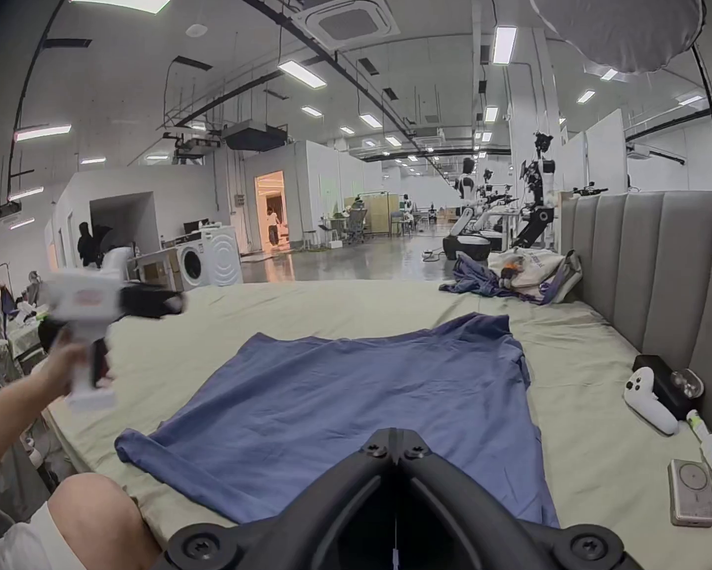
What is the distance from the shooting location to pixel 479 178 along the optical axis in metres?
4.71

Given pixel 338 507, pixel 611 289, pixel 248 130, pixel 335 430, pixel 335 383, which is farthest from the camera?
pixel 248 130

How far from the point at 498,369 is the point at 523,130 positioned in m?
6.38

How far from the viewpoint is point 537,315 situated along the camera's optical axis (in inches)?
25.54

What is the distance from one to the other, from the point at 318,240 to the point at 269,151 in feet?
9.92

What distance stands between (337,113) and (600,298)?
817.8 cm

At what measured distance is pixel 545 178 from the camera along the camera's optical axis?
6.435 feet

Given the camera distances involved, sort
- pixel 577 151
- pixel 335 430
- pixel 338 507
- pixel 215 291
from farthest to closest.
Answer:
1. pixel 577 151
2. pixel 215 291
3. pixel 335 430
4. pixel 338 507

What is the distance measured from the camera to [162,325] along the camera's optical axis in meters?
0.94

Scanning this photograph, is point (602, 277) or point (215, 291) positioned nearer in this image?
point (602, 277)

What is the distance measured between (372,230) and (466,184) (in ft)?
12.47

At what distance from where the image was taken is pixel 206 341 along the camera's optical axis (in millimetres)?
732

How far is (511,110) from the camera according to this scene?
4767 mm

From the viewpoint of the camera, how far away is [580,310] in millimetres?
616

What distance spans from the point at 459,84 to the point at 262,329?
7899mm

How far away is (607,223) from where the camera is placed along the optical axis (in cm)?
53.0

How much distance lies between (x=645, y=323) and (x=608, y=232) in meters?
0.28

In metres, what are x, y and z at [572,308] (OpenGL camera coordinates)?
(0.615, -0.054, -0.642)

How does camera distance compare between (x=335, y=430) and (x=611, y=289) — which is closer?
(x=335, y=430)

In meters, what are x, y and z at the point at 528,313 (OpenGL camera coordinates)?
(0.472, -0.070, -0.674)

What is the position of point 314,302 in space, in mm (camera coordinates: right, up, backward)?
(-146, -60, -986)

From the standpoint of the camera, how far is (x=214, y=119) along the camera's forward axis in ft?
20.98

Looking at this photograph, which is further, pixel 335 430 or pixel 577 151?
pixel 577 151
